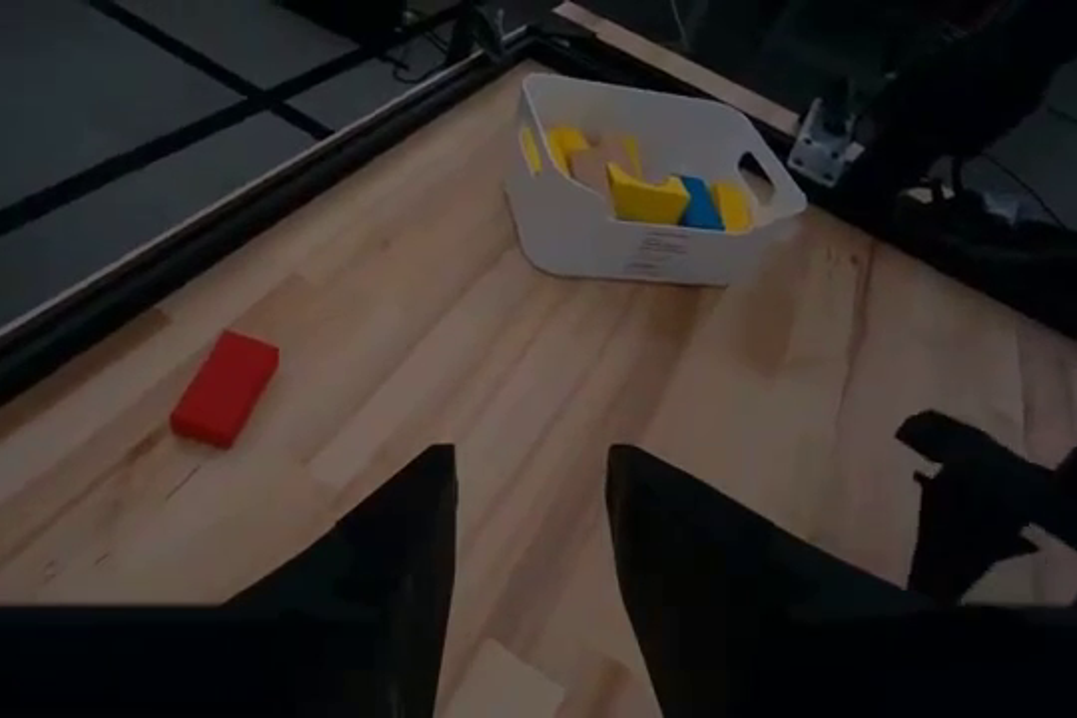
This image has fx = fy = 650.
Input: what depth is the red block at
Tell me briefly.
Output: Roughly 32.9 cm from the viewpoint.
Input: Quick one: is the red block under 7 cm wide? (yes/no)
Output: yes
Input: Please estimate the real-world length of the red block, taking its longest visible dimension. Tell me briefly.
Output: I make the red block about 6.2 cm.
